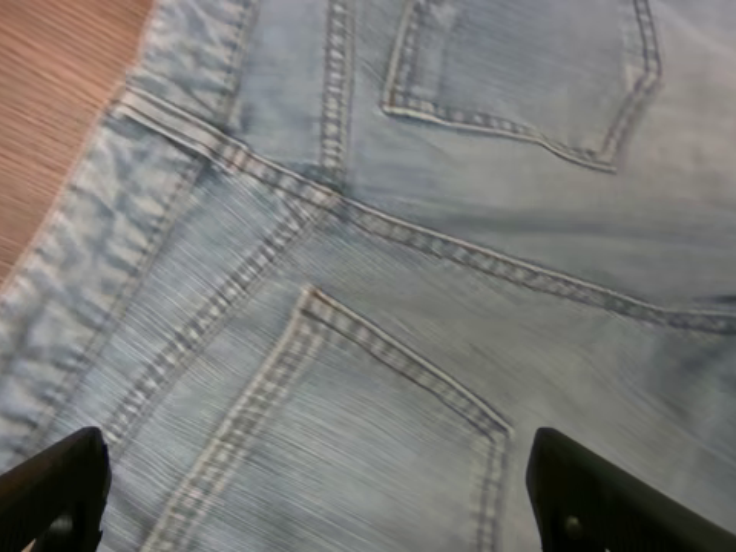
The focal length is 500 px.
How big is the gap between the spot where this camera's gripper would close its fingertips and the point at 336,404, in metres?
0.114

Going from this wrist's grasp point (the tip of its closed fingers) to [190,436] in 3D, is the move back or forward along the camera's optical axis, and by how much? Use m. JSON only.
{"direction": "forward", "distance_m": 0.099}

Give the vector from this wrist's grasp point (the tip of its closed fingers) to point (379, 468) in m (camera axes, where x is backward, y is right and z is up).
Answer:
(-0.114, 0.014, -0.047)

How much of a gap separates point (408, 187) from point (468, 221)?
31 mm

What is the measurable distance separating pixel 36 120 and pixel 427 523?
0.232 metres

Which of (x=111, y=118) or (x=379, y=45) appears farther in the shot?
(x=379, y=45)

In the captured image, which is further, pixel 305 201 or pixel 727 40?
pixel 727 40

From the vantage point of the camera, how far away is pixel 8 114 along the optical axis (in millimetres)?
186

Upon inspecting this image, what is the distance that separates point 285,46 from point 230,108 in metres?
0.037

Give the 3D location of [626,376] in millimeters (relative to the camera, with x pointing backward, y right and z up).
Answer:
(-236, 117, -46)

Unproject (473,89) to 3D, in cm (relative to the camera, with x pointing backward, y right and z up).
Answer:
(-23.0, 4.7, 8.4)

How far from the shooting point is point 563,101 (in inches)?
9.42

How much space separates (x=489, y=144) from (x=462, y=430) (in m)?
0.127

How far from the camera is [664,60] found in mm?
252

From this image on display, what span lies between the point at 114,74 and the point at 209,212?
0.228 feet

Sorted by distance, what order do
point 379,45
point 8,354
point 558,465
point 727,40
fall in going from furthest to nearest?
point 727,40 → point 379,45 → point 8,354 → point 558,465

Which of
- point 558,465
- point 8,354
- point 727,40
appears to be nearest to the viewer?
point 558,465

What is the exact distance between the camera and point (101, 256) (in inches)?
7.50

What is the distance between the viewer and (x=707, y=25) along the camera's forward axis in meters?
0.259

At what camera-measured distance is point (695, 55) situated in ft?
0.840

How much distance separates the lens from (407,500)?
0.691 feet

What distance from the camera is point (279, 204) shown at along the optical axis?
0.680ft

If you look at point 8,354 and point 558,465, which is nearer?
point 558,465

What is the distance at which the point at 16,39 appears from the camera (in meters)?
0.189

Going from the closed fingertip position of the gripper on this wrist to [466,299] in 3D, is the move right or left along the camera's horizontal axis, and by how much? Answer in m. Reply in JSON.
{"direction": "right", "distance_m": 0.052}

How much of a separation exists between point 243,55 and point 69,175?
0.087 metres

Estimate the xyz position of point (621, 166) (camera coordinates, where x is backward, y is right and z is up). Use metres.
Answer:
(-0.243, 0.118, 0.051)
